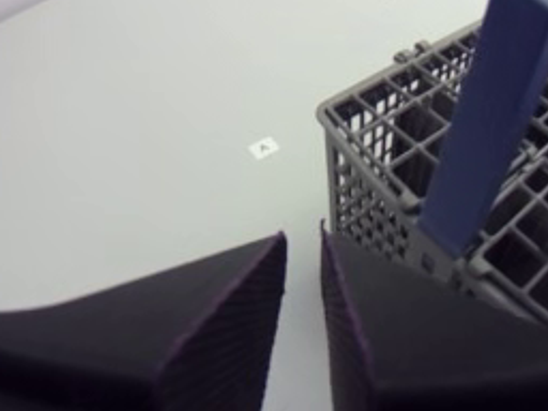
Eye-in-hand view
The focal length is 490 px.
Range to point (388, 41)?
About 397 millimeters.

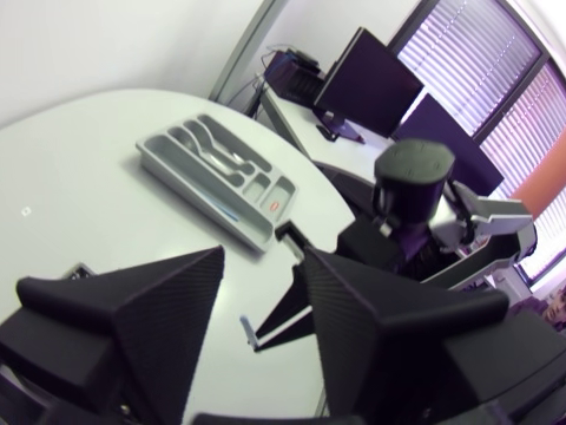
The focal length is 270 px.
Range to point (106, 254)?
About 368 millimeters.

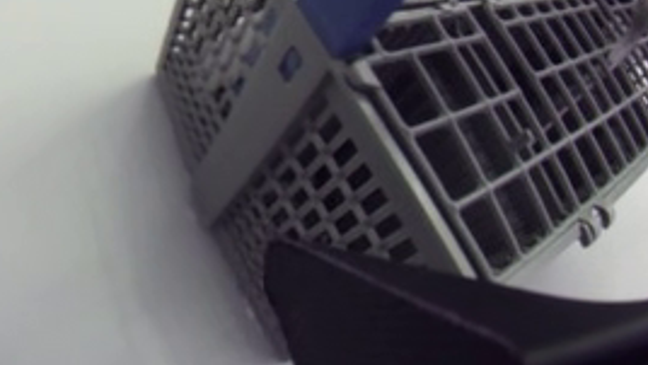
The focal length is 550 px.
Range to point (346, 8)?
About 124 millimeters.

